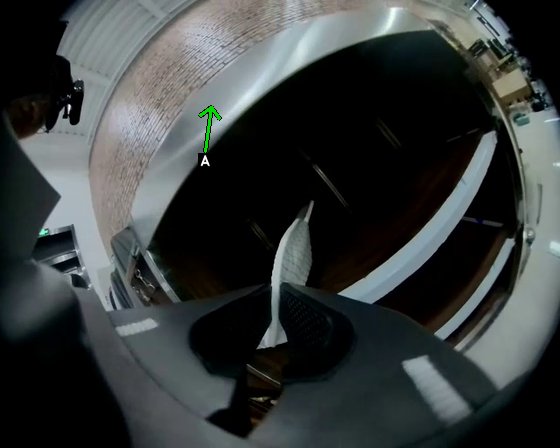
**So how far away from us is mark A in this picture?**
12.2 cm

